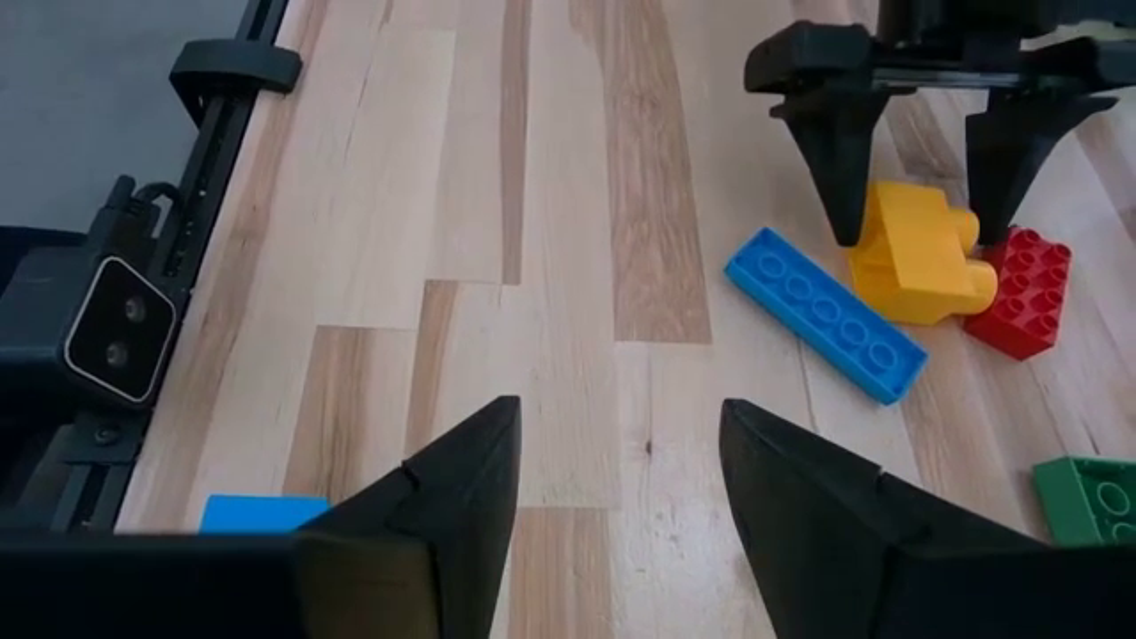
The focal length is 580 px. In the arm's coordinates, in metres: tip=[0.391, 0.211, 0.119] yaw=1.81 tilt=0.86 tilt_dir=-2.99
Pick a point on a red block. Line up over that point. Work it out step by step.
Red block: pixel (1016, 327)
Where the gripper would land: (561, 528)
Error right in the picture ≈ 0.216 m
Error up in the picture ≈ 0.090 m
Picture right, in the arm's axes = (cos(yaw), sin(yaw)) = (cos(1.81), sin(1.81)) = (-0.237, 0.972)
Picture up, in the arm's axes = (-sin(yaw), cos(yaw)) = (-0.972, -0.237)
Move = error right × picture right + error up × picture up = 0.216 × (-0.237, 0.972) + 0.090 × (-0.972, -0.237) = (-0.139, 0.189) m
Goal = tip + move = (0.391, 0.211) + (-0.139, 0.189) = (0.252, 0.400) m
Length of the move = √((-0.139)² + 0.189²) = 0.235 m
Already lined up (within 0.02 m)? 0.235 ≥ 0.02, so no
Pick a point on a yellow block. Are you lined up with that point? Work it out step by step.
Yellow block: pixel (916, 281)
Where the gripper would land: (561, 528)
Error right in the picture ≈ 0.160 m
Error up in the picture ≈ 0.105 m
Picture right, in the arm's axes = (cos(yaw), sin(yaw)) = (cos(1.81), sin(1.81)) = (-0.237, 0.972)
Picture up, in the arm's axes = (-sin(yaw), cos(yaw)) = (-0.972, -0.237)
Move = error right × picture right + error up × picture up = 0.160 × (-0.237, 0.972) + 0.105 × (-0.972, -0.237) = (-0.140, 0.131) m
Goal = tip + move = (0.391, 0.211) + (-0.140, 0.131) = (0.251, 0.342) m
Length of the move = √((-0.140)² + 0.131²) = 0.192 m
Lined up (within 0.02 m)? 0.192 ≥ 0.02, so no
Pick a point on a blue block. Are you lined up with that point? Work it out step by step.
Blue block: pixel (874, 354)
Where the gripper would land: (561, 528)
Error right in the picture ≈ 0.144 m
Error up in the picture ≈ 0.077 m
Picture right, in the arm's axes = (cos(yaw), sin(yaw)) = (cos(1.81), sin(1.81)) = (-0.237, 0.972)
Picture up, in the arm's axes = (-sin(yaw), cos(yaw)) = (-0.972, -0.237)
Move = error right × picture right + error up × picture up = 0.144 × (-0.237, 0.972) + 0.077 × (-0.972, -0.237) = (-0.109, 0.122) m
Goal = tip + move = (0.391, 0.211) + (-0.109, 0.122) = (0.282, 0.333) m
Length of the move = √((-0.109)² + 0.122²) = 0.164 m
Lined up (within 0.02 m)? 0.164 ≥ 0.02, so no
